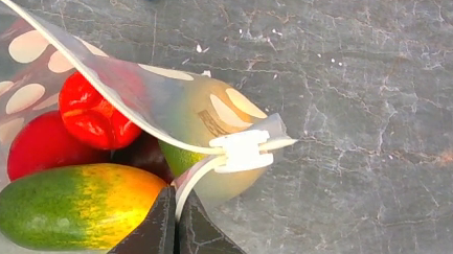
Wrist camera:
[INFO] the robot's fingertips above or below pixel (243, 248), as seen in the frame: above
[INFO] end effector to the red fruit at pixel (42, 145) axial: 0.102 m
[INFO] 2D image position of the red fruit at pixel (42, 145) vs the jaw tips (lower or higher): higher
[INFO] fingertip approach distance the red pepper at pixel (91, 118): 0.107 m
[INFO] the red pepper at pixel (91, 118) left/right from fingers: left 0.059 m
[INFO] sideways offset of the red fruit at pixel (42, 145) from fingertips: left 0.097 m
